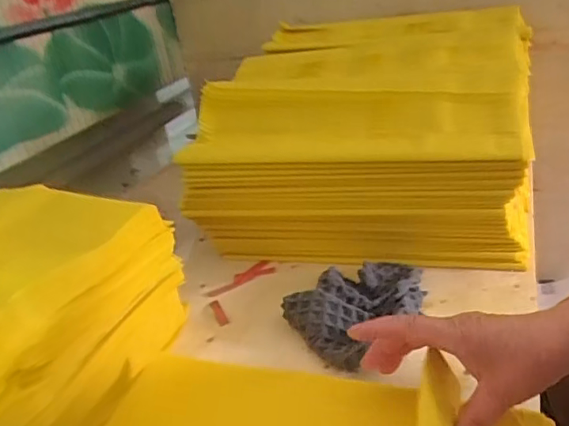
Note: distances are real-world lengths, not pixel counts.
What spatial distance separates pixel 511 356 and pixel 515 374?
12 mm

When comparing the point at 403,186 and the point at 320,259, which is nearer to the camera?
the point at 403,186

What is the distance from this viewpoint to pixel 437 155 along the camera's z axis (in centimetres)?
50.1

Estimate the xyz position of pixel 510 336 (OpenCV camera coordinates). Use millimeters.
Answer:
(153, 84, 346)

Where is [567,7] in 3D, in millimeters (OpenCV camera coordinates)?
(450, -330, 805)

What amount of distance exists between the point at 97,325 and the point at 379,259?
30.5 centimetres

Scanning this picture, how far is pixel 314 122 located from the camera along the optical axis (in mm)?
623

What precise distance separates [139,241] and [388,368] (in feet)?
0.82

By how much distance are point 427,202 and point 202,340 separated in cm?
26.7

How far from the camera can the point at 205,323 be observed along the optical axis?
0.58 metres

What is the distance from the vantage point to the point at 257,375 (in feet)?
1.52

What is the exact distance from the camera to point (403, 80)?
0.62m

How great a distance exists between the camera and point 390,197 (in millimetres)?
552

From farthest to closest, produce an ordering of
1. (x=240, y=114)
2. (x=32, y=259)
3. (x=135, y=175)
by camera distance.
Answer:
(x=135, y=175) > (x=240, y=114) > (x=32, y=259)

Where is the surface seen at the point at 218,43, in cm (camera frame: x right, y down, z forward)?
(-13.8, -37.1, 122.9)

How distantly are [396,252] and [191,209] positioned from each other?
24.0cm

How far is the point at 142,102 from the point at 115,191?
6.80 inches

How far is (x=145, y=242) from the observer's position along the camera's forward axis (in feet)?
1.70

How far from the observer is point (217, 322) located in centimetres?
57.6

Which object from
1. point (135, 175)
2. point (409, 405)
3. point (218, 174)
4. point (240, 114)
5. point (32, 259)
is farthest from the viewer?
point (135, 175)

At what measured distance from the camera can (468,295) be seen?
1.764ft

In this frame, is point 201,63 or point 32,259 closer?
point 32,259

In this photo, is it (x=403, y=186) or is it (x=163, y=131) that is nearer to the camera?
(x=403, y=186)
